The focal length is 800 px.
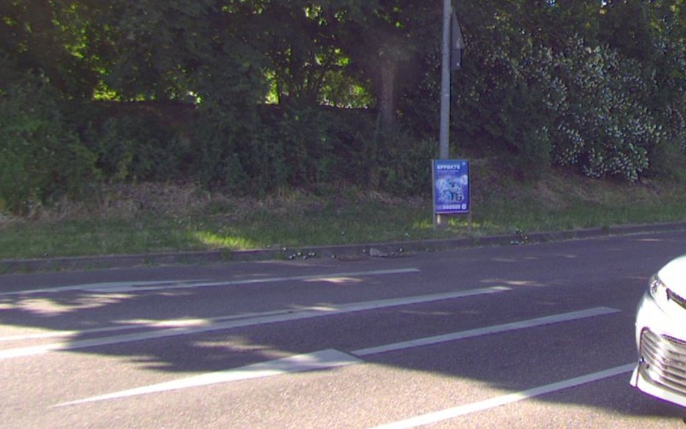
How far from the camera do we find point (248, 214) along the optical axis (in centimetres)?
1388

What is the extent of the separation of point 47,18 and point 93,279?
10436 mm

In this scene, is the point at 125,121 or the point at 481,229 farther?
the point at 125,121

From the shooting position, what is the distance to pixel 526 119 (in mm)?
19085

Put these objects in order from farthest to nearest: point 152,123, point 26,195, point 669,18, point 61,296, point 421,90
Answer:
1. point 669,18
2. point 421,90
3. point 152,123
4. point 26,195
5. point 61,296

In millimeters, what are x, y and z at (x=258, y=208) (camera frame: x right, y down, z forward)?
(-1388, -108, 14095)

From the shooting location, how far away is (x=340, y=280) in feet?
30.5

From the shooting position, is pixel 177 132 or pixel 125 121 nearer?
pixel 125 121

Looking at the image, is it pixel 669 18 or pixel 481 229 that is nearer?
pixel 481 229

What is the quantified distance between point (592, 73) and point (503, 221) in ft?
26.9

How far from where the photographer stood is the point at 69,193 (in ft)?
44.3

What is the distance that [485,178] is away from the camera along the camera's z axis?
17.7 meters

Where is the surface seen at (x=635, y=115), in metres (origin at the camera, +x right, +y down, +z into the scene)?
(8.09, -2.62, 21.19)

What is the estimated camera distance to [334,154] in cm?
1610

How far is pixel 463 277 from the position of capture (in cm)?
937

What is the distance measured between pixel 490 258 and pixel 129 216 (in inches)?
229

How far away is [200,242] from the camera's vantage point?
37.5 feet

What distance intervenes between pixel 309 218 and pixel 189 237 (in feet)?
9.41

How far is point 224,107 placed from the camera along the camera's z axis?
13.7 m

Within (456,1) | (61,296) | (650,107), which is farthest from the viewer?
(650,107)

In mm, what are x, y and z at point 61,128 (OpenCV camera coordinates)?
(-4512, -1379, 13806)

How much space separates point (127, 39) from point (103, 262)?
500 cm

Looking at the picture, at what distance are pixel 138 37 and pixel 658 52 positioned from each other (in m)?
16.1
